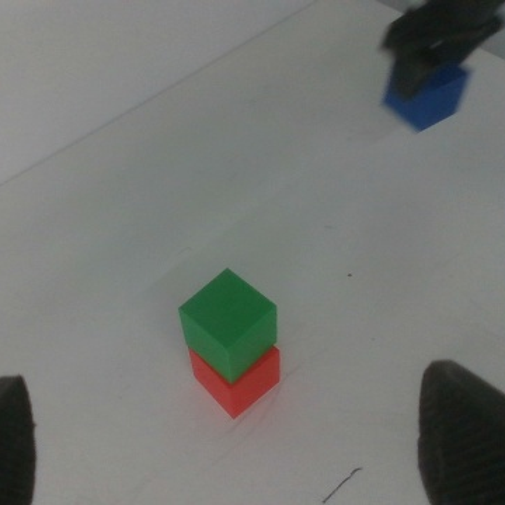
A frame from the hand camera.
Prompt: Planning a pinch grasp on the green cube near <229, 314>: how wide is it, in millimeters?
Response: Something like 69 millimeters.

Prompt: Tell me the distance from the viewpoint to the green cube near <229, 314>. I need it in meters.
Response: Somewhere near 0.450 meters.

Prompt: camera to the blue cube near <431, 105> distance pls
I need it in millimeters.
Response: Roughly 546 millimeters.

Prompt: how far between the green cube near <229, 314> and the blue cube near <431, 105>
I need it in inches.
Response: About 10.3 inches.

